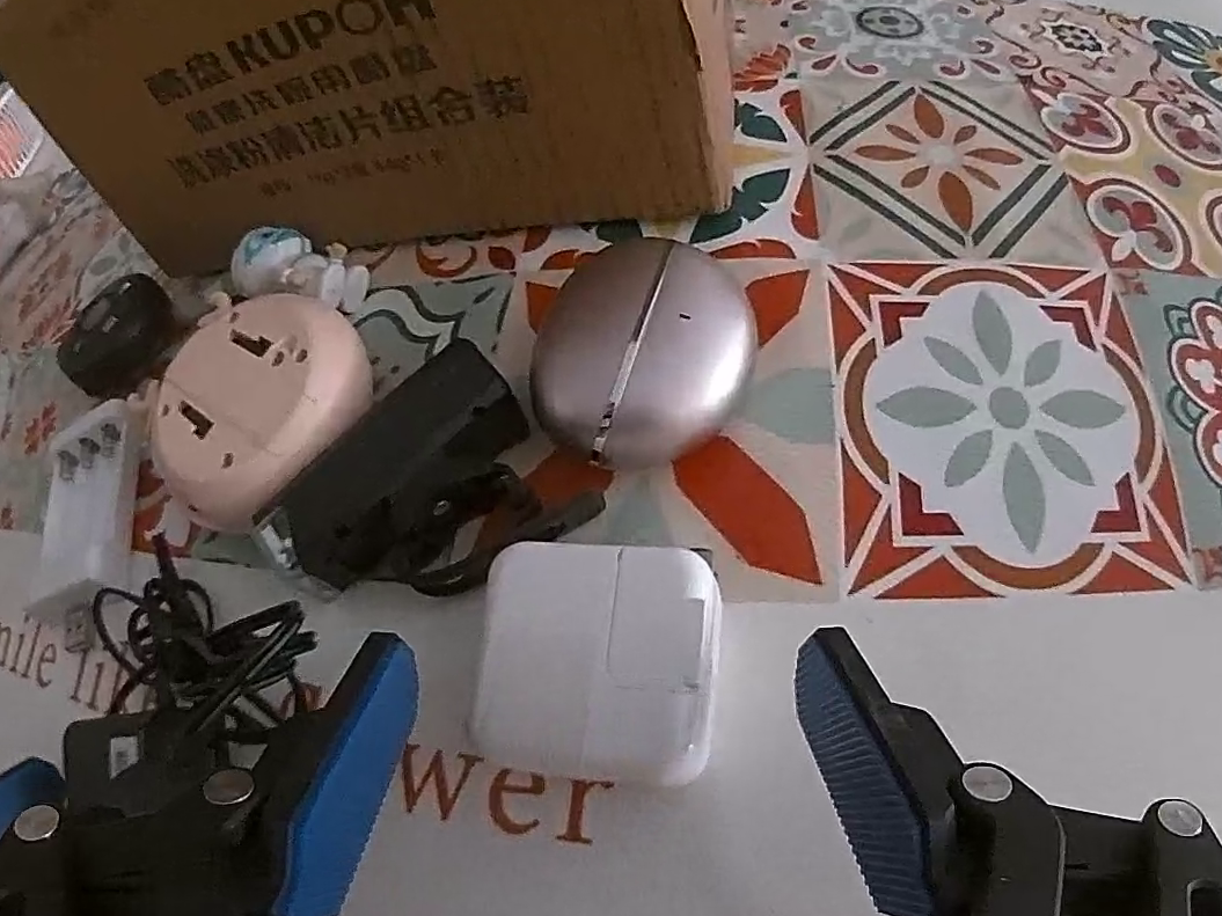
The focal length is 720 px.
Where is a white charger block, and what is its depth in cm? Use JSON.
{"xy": [599, 662], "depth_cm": 12.2}
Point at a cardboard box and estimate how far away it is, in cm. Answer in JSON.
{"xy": [408, 53], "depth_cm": 15.3}
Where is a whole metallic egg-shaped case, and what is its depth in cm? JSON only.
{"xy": [646, 354], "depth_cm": 15.3}
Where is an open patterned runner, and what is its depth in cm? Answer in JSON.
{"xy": [1172, 308], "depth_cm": 15.7}
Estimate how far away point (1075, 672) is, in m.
0.124
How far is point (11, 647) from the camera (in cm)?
19.5
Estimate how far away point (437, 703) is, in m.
0.155
